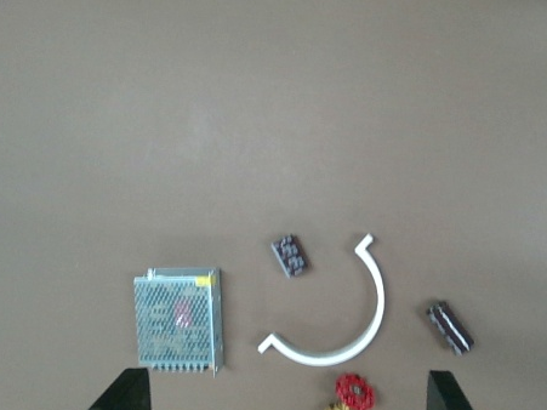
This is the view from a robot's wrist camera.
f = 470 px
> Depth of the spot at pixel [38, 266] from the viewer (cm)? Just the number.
67.2
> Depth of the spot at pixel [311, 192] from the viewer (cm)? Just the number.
59.3
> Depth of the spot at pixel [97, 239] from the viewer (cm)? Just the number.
65.3
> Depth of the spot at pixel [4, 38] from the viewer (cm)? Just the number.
67.7
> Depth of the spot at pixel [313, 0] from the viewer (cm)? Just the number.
59.1
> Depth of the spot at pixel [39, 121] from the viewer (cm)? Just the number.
66.8
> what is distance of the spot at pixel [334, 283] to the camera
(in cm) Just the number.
58.8
